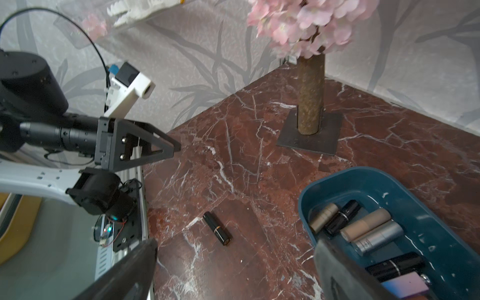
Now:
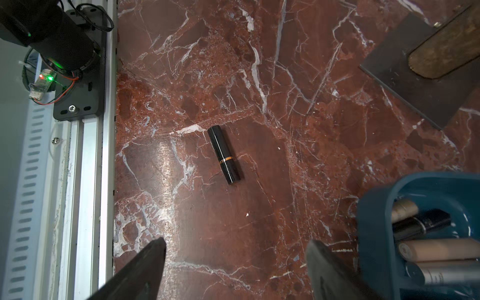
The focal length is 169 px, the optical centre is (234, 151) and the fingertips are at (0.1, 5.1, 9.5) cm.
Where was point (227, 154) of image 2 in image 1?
[217, 225]
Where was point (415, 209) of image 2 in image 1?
[335, 207]
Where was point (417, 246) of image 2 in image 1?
[346, 229]
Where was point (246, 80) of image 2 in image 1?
[218, 179]
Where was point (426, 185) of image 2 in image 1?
[335, 189]
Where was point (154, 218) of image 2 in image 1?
[182, 292]
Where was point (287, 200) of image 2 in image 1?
[263, 238]
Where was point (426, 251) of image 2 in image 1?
[353, 229]
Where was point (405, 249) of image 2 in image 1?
[343, 234]
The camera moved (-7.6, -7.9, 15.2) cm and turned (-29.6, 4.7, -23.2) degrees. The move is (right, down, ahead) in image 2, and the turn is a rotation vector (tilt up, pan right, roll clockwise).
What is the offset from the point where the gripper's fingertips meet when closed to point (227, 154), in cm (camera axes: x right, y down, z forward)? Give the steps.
Same point in image 1: (217, 225)
Lens distortion: small, but non-square pixels can throw off triangulation
Estimated depth ≈ 22.7 cm
Right of the camera = (x - centre x) × depth / focal length = (227 - 234) × 22.7 / 169 = -0.9 cm
Down from the camera = (y - centre y) × depth / focal length = (154 - 151) × 22.7 / 169 = 0.4 cm
From the fingertips = (right, down, depth) - fingertips = (-0.9, 0.4, 22.7) - (0.1, 5.1, 9.5) = (-1.0, -4.7, 13.2) cm
Between the fingers? no
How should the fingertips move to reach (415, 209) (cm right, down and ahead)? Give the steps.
Same point in image 1: (335, 207)
Lens distortion: small
Without the rotation = (335, 207) rotated by (29.6, -4.7, 23.2) degrees = (300, 148)
Shift in x = 300 - 415 = -115 px
Pixels from centre = 300 - 234 = 66 px
Depth = (focal length × move right - pixels from centre × move ahead) / shift = (169 × (-7.6) - 66 × 15.2) / (-115) = (-1284.4 - 1003.2) / (-115) = -2287.6 / (-115) = 19.9 cm
Right of the camera ≈ 21.5 cm
Down from the camera ≈ 6.4 cm
From the fingertips = (right, down, depth) - fingertips = (21.5, 6.4, 19.9) - (0.1, 5.1, 9.5) = (21.4, 1.3, 10.4) cm
Between the fingers? no
